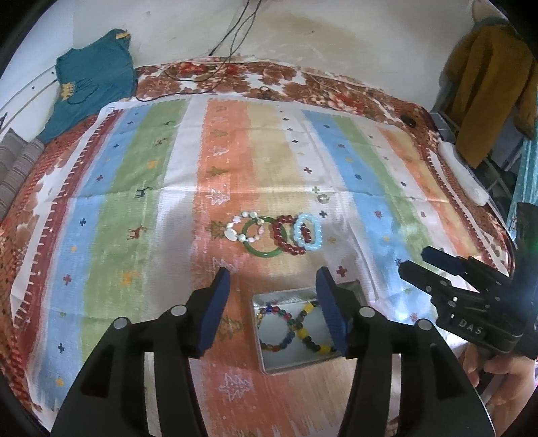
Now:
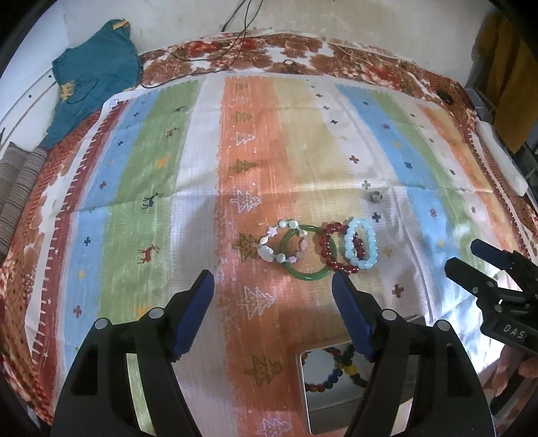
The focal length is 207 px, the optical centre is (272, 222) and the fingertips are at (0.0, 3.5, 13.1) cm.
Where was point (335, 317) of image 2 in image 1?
[285, 286]
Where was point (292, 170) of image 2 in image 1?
[255, 176]
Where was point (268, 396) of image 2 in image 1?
[230, 351]
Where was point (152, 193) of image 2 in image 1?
[144, 187]
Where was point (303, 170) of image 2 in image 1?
[264, 176]
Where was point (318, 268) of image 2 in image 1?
[272, 249]
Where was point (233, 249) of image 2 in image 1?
[205, 230]
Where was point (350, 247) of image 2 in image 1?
[298, 233]
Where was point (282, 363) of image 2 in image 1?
[242, 322]
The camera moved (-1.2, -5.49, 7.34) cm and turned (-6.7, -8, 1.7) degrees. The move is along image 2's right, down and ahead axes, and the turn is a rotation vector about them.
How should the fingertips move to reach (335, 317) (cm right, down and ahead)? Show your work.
In image 1: (285, 286)
Lens distortion: too large to triangulate
Estimated depth ~ 22.2 cm
Right of the camera ~ 7.6 cm
Down from the camera ~ 11.5 cm
Offset = (right, down, depth) - fingertips = (7.6, 11.5, 22.2) - (0.0, 3.5, 13.1) = (7.6, 8.0, 9.1) cm
Is that point where the fingertips would close? no
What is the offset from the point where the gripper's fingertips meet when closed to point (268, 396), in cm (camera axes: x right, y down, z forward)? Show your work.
In image 1: (230, 351)
Lens distortion: too large to triangulate
Estimated depth ~ 16.7 cm
Right of the camera ~ -0.5 cm
Down from the camera ~ 19.1 cm
Offset = (right, down, depth) - fingertips = (-0.5, 19.1, 16.7) - (0.0, 3.5, 13.1) = (-0.5, 15.6, 3.6) cm
Is that point where the fingertips would close? no
